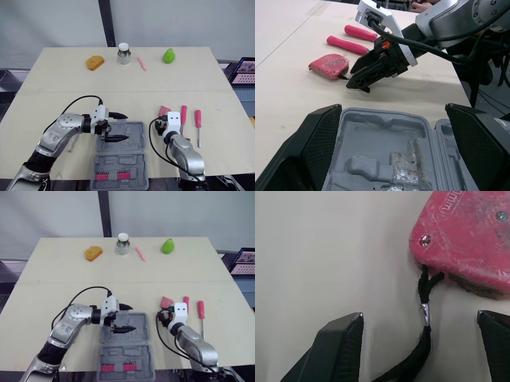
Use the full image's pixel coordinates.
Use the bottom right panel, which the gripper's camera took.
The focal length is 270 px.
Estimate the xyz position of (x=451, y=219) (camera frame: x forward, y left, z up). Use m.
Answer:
(0.103, -0.026, 0.025)

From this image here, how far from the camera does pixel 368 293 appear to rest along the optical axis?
0.116 m

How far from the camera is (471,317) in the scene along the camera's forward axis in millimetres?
105

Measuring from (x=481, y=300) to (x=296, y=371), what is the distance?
7.3 cm

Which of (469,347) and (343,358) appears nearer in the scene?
(343,358)

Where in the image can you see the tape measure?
[497, 218]

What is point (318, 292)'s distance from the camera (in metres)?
0.121

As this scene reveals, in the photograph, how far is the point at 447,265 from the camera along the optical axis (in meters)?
0.097

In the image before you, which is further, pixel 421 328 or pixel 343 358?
pixel 421 328

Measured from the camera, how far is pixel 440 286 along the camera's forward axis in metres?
0.111

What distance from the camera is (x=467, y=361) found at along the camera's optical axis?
0.098 meters

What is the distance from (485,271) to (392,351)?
45 mm

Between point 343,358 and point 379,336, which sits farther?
point 379,336

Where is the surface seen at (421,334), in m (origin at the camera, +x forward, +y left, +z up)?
(0.104, -0.015, -0.018)

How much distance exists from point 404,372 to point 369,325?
0.023 meters

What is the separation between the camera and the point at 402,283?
0.373 ft

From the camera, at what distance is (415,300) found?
4.33 inches

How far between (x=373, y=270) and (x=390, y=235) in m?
0.018
